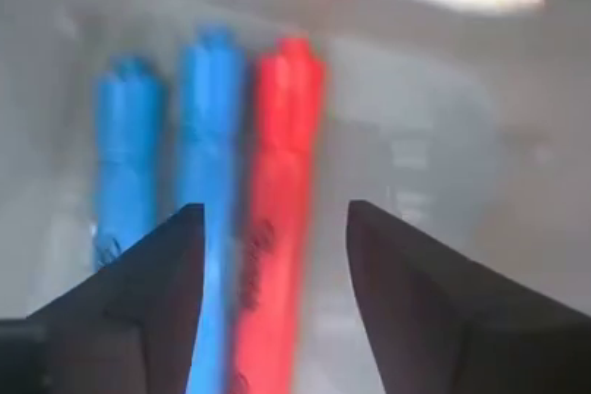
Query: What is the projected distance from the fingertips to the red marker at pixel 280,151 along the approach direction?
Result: 1.9 cm.
